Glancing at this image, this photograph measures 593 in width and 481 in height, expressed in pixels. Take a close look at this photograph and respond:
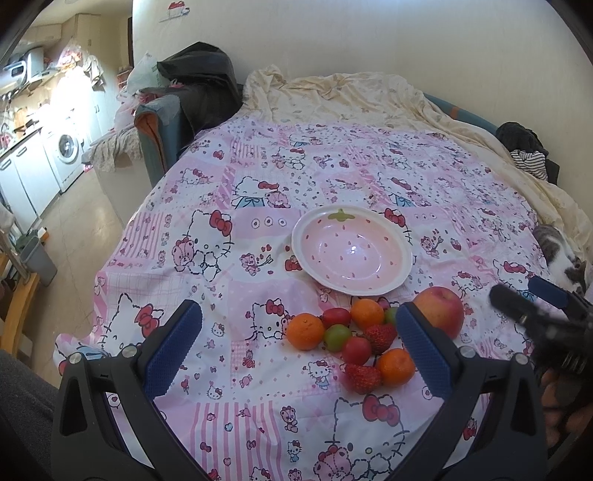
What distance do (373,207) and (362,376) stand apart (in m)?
0.33

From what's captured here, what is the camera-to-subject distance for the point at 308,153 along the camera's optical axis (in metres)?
0.61

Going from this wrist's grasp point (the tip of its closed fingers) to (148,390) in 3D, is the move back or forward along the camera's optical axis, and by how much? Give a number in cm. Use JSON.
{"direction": "back", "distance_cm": 7.8}

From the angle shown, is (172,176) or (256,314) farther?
(172,176)

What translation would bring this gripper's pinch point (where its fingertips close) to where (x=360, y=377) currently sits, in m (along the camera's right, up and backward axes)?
(0.061, -0.103, -0.058)

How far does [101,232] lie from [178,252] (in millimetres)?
983

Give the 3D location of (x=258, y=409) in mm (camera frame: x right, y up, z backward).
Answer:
(-38, -166, -172)

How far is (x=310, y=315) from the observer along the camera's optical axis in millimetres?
254

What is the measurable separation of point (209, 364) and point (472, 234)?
535 millimetres

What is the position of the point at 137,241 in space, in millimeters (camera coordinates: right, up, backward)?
(-274, -6, -322)

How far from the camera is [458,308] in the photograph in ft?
0.73

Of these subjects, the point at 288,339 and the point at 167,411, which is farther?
the point at 288,339

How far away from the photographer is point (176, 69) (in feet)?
2.68

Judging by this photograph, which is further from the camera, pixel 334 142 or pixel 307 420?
pixel 334 142

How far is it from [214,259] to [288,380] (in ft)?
0.70

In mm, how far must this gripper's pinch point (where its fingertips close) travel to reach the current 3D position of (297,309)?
161

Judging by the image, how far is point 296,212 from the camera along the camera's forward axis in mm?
410

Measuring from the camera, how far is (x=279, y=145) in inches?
25.35

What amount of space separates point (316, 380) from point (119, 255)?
0.34 metres

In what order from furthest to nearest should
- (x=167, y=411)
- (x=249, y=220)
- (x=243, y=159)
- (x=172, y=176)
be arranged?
(x=243, y=159) → (x=172, y=176) → (x=249, y=220) → (x=167, y=411)

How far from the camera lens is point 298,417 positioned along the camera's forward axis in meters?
0.17

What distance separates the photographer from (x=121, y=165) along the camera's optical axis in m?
0.62

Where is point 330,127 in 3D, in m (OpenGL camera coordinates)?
(0.129, 0.441, -0.833)

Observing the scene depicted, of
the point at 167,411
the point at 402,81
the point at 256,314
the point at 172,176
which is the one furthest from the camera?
the point at 402,81

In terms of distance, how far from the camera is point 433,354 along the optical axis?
68mm

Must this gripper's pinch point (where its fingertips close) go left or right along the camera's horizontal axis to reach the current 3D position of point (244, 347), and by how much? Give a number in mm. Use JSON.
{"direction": "left", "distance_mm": 61}

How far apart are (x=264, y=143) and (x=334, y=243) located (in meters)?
0.42
